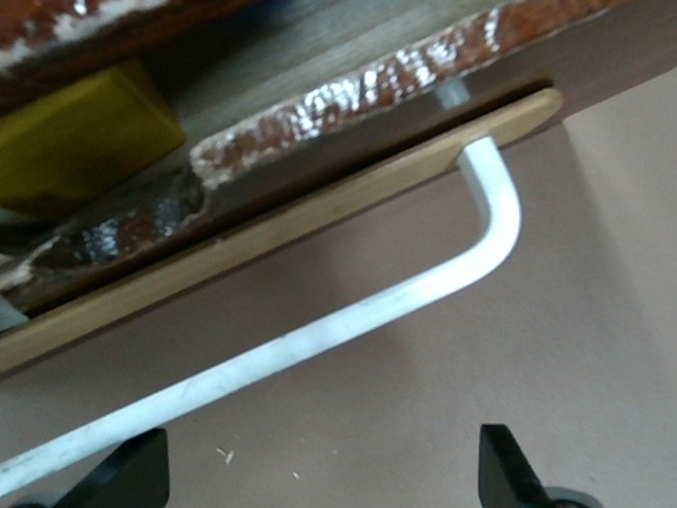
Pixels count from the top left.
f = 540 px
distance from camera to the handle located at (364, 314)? 132 millimeters from the camera.
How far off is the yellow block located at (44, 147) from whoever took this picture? The depth is 109 millimeters.
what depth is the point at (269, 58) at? It's about 167 millimeters away.
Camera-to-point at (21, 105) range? Close to 88 millimeters.
